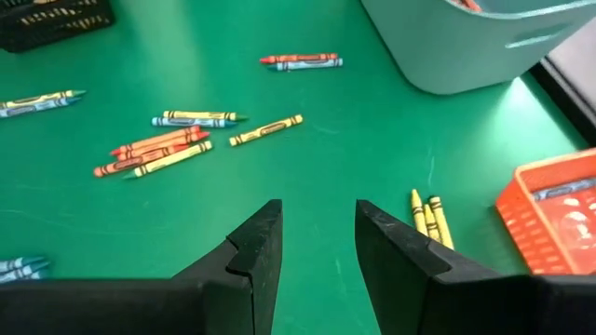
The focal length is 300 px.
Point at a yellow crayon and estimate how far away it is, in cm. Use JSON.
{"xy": [203, 147], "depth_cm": 30.6}
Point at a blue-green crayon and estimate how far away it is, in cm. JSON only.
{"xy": [17, 263], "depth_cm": 25.4}
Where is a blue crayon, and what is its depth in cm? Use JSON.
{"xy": [333, 63], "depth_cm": 36.0}
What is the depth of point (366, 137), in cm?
31.9
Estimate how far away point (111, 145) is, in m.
0.312
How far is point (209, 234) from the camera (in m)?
0.272
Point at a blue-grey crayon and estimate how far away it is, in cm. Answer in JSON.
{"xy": [160, 121], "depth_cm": 32.1}
